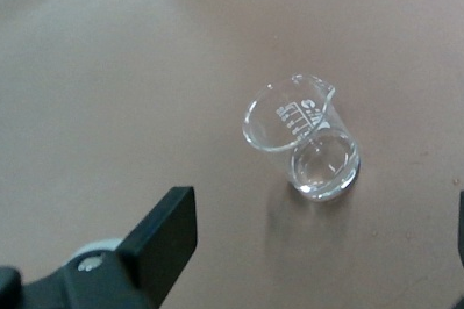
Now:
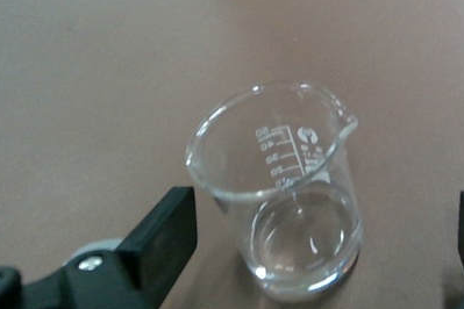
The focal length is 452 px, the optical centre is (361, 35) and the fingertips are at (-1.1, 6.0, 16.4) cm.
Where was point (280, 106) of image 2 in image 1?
[287, 92]
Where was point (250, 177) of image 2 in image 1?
[282, 137]
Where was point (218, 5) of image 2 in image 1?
[205, 25]
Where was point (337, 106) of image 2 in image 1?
[320, 82]
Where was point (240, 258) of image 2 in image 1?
[290, 185]
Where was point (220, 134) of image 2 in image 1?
[258, 117]
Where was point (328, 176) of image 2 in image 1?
[328, 124]
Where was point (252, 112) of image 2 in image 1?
[272, 100]
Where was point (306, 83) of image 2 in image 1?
[299, 74]
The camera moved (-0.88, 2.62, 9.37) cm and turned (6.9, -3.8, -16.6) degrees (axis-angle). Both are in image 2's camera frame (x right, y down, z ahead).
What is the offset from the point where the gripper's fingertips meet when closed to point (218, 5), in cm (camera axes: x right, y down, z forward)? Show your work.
Match in image 1: (205, 25)
Lens distortion: small
Without the rotation = (205, 25) rotated by (-6.9, 3.8, 16.6) degrees = (239, 39)
Disparity in y = 39 - 5 = 34 px
Pixels from centre = 39 - 35 = 4 px
Depth = (focal length * move down - pixels from centre * move ahead) / disparity = (452 * 2.62 - 4 * 9.37) / 34 = (1184.24 - 37.48) / 34 = 1146.76 / 34 = 33.7 cm
Right of the camera = (x - centre x) * depth / focal length = (218 - 361) * 33.7 / 452 = -10.7 cm
Down from the camera = (y - centre y) * depth / focal length = (5 - 35) * 33.7 / 452 = -2.2 cm
Offset = (right, down, depth) - fingertips = (-10.7, -2.2, 33.7) - (-1.1, 6.0, 16.4) = (-9.6, -8.2, 17.3) cm
Is that point where the fingertips would close? no
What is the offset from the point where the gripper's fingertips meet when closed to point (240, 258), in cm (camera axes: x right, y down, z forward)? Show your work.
Match in image 1: (290, 185)
Lens distortion: small
Without the rotation = (290, 185) rotated by (-6.9, 3.8, 16.6) degrees = (268, 222)
Disparity in y = 222 - 258 = -36 px
Pixels from centre = 222 - 35 = 187 px
Depth = (focal length * move down - pixels from centre * move ahead) / disparity = (452 * 2.62 - 187 * 9.37) / (-36) = (1184.24 - 1752.19) / (-36) = -567.95 / (-36) = 15.8 cm
Right of the camera = (x - centre x) * depth / focal length = (240 - 361) * 15.8 / 452 = -4.2 cm
Down from the camera = (y - centre y) * depth / focal length = (258 - 35) * 15.8 / 452 = 7.8 cm
Offset = (right, down, depth) - fingertips = (-4.2, 7.8, 15.8) - (-1.1, 6.0, 16.4) = (-3.1, 1.8, -0.6) cm
Is that point where the fingertips would close? maybe
